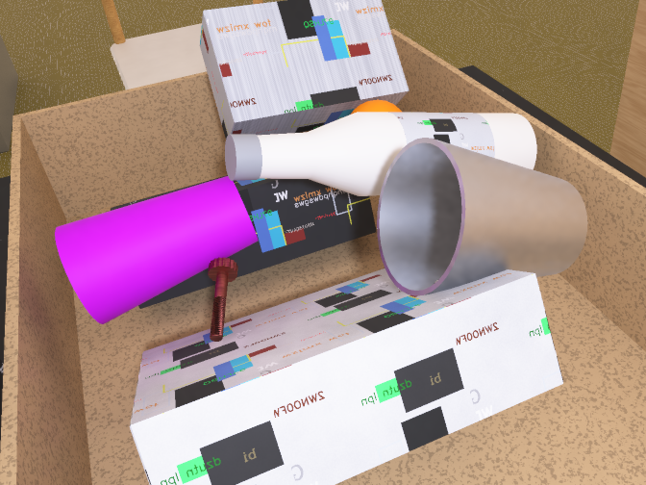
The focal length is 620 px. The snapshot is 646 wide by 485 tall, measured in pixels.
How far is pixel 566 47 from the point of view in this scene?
98.23 inches

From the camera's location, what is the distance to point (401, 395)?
302 mm

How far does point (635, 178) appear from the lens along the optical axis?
2.035 feet

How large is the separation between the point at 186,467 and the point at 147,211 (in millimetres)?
180

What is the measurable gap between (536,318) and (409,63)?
0.419 metres

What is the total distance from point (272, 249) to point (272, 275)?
0.036 meters

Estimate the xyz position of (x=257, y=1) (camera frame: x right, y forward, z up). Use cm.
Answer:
(-17.8, 170.4, 65.5)

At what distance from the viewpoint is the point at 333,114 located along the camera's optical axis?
0.571m

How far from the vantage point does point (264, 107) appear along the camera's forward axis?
1.729 ft

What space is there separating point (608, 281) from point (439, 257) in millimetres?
156

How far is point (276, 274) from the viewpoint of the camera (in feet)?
1.832

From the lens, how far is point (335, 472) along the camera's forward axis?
295 mm

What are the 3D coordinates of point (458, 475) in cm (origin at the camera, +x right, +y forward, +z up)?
(8.4, 38.3, -14.5)

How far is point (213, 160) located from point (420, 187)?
14.14 inches

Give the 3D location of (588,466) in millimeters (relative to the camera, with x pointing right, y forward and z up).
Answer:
(165, 376, -139)

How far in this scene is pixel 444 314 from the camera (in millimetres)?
306

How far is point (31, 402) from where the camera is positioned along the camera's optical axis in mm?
341

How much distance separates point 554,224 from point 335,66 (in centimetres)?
27.5
